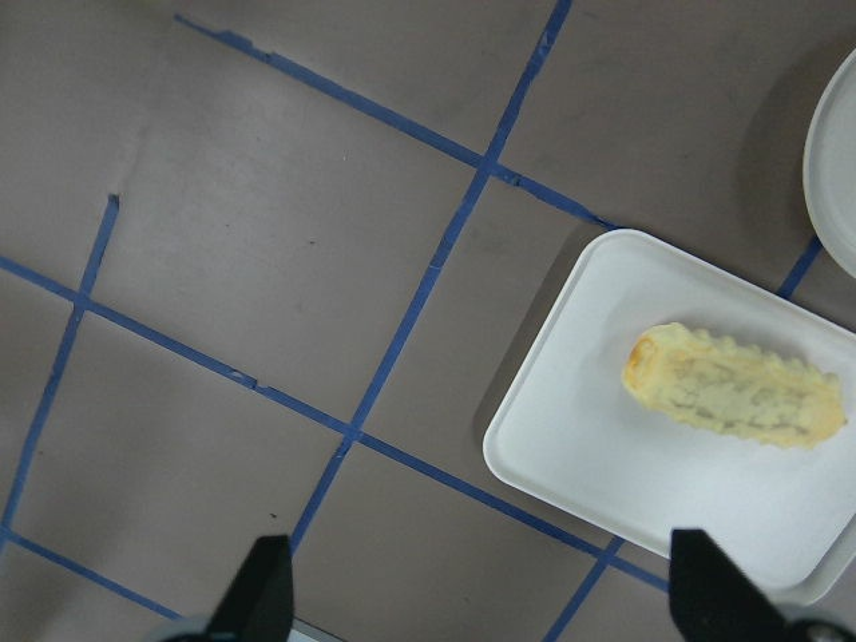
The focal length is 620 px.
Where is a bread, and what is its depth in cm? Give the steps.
Pixel: (724, 387)
Endpoints: (722, 433), (751, 345)
Size in the image = √((751 − 722)² + (433 − 345)²) = 93 px
Physical size ≈ 6.5 cm
Depth = focal length × physical size / size in the image = 620 × 6.5 / 93 = 43.3 cm
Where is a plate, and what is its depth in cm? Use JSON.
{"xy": [569, 438], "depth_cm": 49.1}
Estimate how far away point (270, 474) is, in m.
0.526
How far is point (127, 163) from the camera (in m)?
0.475
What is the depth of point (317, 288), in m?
0.483
